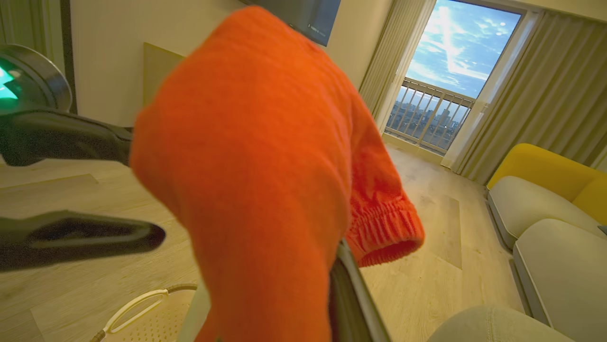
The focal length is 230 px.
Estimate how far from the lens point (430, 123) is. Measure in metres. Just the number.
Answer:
3.51
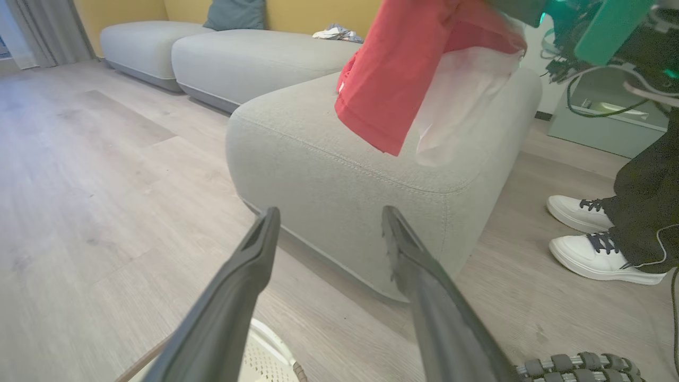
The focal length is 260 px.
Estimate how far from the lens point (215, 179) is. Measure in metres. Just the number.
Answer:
0.94
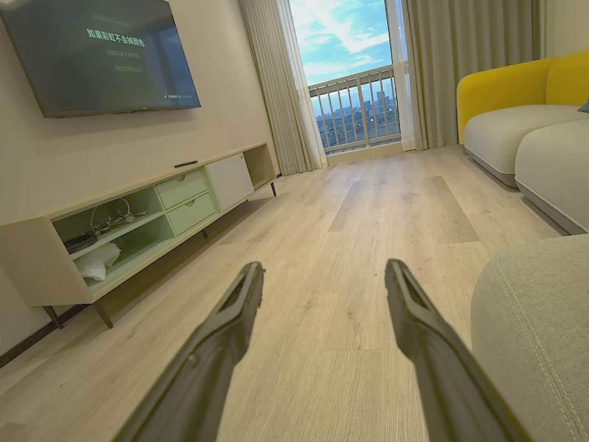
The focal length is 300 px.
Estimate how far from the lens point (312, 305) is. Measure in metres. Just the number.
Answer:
1.08
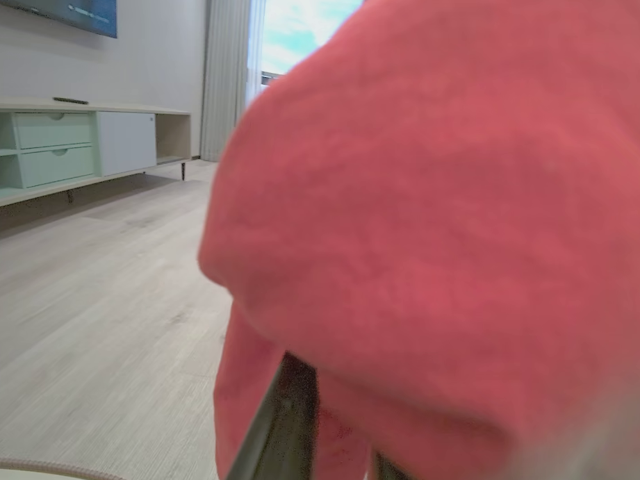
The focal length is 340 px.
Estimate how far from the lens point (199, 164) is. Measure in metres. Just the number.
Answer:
3.41
